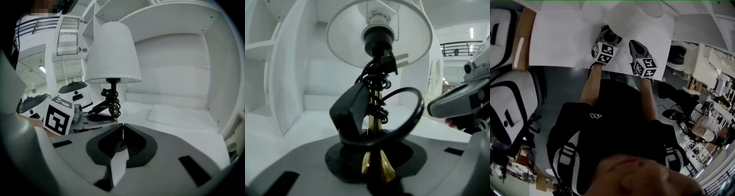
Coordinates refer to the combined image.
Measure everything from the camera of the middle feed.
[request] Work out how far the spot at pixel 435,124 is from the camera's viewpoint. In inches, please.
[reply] 11.4 in, roughly.
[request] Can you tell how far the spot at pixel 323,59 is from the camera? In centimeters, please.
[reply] Roughly 31.9 cm.
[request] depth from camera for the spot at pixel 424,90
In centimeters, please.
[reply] 37.8 cm from the camera.
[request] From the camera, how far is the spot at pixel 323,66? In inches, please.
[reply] About 13.0 in from the camera.
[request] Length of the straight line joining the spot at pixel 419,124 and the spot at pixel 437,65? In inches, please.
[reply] Roughly 49.1 in.
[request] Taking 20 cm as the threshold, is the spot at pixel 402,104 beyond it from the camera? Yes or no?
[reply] Yes.
